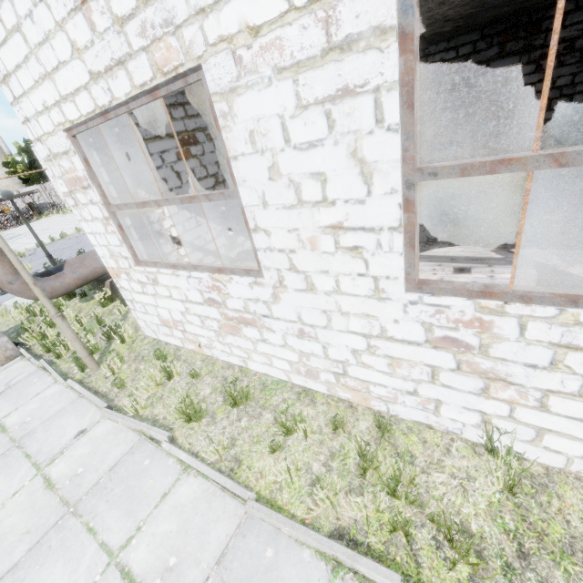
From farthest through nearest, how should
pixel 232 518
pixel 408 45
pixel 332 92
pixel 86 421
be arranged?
pixel 86 421 → pixel 232 518 → pixel 332 92 → pixel 408 45

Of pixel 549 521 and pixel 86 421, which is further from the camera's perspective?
pixel 86 421

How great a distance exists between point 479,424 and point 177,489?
3.40 meters

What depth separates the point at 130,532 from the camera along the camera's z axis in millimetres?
3090

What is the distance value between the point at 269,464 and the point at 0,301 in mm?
13213

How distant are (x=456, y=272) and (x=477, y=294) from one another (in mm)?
1753

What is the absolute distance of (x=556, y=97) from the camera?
7.77 meters

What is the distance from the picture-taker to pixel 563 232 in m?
5.68

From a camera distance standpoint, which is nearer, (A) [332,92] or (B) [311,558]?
(A) [332,92]

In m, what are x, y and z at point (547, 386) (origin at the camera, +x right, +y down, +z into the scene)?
(2.11, 0.78, 2.40)

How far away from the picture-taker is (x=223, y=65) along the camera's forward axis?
239 cm

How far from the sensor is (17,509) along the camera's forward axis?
3.59m

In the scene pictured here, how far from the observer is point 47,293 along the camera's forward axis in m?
7.31

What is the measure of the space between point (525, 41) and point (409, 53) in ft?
30.6

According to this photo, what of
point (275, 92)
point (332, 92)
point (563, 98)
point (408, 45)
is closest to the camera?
point (408, 45)

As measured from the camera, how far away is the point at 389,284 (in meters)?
2.66

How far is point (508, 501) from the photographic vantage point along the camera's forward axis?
263 centimetres

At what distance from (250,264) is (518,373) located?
470cm

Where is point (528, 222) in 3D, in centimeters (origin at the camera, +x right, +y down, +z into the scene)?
(466, -135, 573)

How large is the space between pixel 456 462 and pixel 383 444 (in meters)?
0.73

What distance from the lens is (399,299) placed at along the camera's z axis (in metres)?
2.69

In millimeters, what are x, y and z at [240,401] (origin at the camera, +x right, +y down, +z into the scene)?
(-725, 1574, 4180)

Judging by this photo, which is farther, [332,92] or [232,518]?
[232,518]
